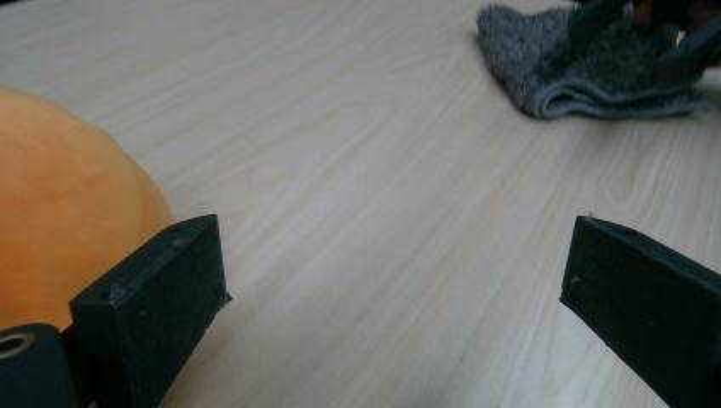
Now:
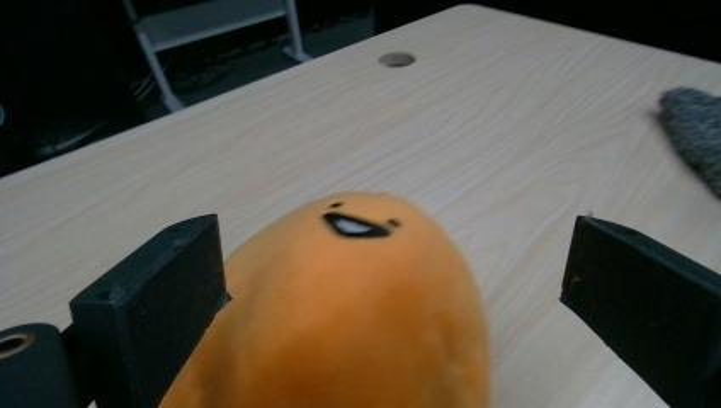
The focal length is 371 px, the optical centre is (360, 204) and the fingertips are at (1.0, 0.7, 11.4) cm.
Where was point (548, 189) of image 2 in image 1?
[356, 111]
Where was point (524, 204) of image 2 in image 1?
[326, 128]
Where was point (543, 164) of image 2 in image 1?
[356, 85]
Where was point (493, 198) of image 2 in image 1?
[292, 124]
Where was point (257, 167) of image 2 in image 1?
out of view
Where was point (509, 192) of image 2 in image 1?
[311, 117]
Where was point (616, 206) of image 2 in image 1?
[424, 123]
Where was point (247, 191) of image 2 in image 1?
out of view
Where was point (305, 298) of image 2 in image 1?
out of view
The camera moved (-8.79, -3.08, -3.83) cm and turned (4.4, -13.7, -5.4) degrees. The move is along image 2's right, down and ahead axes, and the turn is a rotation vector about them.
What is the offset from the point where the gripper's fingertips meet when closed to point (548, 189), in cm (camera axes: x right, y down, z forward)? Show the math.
Same point in image 1: (356, 111)
Lens distortion: small
With the camera's turn undone = (356, 111) rotated by (-4.4, 13.7, 5.4) degrees = (453, 143)
Parallax in x = 453 − 548 = -95 px
Pixels from centre = 453 − 360 = 93 px
Depth = (focal length × move right − pixels from centre × move ahead) ÷ parallax = (371 × (-8.79) − 93 × (-3.83)) ÷ (-95) = (-3261.09 − (-356.19)) ÷ (-95) = -2904.9 ÷ (-95) = 30.6 cm
Right of the camera = (x − centre x) × depth ÷ focal length = (548 − 360) × 30.6 ÷ 371 = 15.5 cm
Down from the camera = (y − centre y) × depth ÷ focal length = (189 − 204) × 30.6 ÷ 371 = -1.2 cm
Offset = (right, down, depth) − fingertips = (15.5, -1.2, 30.6) − (1.0, 0.7, 11.4) = (14.5, -1.9, 19.2) cm
Between the fingers? no
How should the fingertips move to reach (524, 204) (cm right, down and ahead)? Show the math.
Same point in image 1: (326, 128)
Lens distortion: small
With the camera's turn undone = (326, 128) rotated by (-4.4, 13.7, 5.4) degrees = (421, 158)
Parallax in x = 421 − 524 = -103 px
Pixels from centre = 421 − 360 = 61 px
Depth = (focal length × move right − pixels from centre × move ahead) ÷ parallax = (371 × (-8.79) − 61 × (-3.83)) ÷ (-103) = (-3261.09 − (-233.63)) ÷ (-103) = -3027.46 ÷ (-103) = 29.4 cm
Right of the camera = (x − centre x) × depth ÷ focal length = (524 − 360) × 29.4 ÷ 371 = 13.0 cm
Down from the camera = (y − centre y) × depth ÷ focal length = (204 − 204) × 29.4 ÷ 371 = 0.0 cm
Offset = (right, down, depth) − fingertips = (13.0, 0.0, 29.4) − (1.0, 0.7, 11.4) = (12.0, -0.7, 18.0) cm
Between the fingers? no
